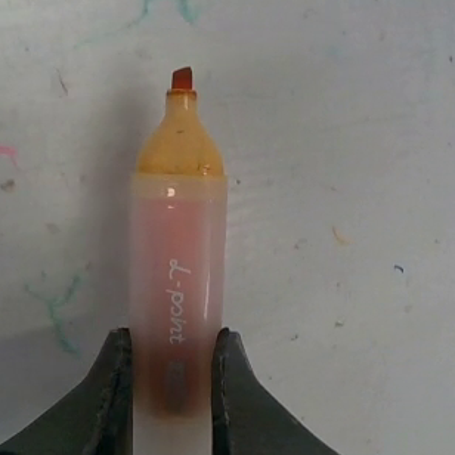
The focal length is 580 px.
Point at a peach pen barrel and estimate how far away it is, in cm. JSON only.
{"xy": [179, 183], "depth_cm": 13.0}
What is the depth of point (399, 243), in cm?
21.2
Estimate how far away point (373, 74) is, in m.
0.190
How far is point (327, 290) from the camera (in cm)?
20.1
